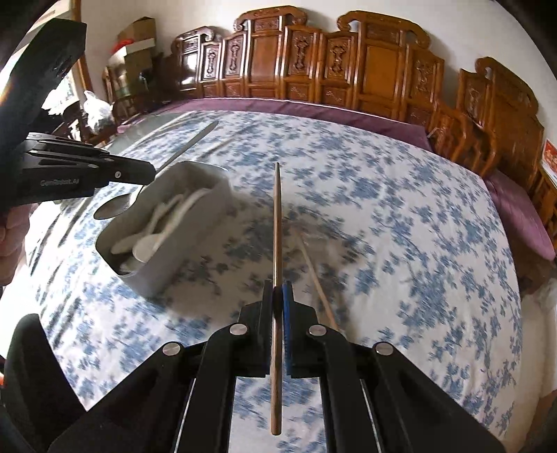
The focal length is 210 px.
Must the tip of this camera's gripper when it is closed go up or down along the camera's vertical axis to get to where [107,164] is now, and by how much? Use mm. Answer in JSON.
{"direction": "up", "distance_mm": 85}

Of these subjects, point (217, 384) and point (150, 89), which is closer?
point (217, 384)

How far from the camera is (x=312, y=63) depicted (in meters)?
0.93

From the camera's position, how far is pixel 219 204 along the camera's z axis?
0.29 metres

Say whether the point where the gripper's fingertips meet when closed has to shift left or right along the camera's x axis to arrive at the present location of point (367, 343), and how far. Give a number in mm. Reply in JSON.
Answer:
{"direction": "right", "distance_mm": 92}

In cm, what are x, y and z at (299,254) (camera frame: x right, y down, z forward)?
(2.8, 2.4, 26.5)

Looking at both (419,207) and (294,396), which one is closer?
(294,396)

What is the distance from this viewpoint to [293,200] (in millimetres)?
328

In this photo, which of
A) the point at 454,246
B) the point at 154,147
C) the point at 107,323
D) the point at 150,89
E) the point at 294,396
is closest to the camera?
the point at 294,396

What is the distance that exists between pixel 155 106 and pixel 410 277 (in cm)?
201.0

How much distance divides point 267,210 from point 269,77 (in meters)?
1.23

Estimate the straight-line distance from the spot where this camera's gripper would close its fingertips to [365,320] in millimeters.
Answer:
133

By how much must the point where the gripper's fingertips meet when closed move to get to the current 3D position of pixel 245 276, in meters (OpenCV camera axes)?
(-0.038, 0.012, 0.119)

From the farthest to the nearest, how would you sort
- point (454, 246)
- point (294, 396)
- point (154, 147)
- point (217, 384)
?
1. point (154, 147)
2. point (454, 246)
3. point (294, 396)
4. point (217, 384)

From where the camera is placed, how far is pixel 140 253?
236 mm

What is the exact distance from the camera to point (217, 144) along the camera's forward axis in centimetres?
47.7

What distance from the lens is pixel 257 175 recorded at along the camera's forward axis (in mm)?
379

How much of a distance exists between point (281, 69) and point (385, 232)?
125.8 cm

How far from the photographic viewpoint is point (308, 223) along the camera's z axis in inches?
11.70

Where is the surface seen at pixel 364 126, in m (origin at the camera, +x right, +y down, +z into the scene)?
(0.387, -0.482, 0.807)

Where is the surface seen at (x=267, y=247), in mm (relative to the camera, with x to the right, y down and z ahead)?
(-12, 16, 274)

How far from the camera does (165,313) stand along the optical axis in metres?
0.22

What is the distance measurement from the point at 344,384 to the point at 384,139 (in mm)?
592

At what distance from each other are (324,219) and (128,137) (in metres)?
0.84

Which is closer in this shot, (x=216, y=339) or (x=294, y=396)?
(x=216, y=339)

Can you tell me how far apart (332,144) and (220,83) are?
129.7 centimetres

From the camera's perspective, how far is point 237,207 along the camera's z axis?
325mm
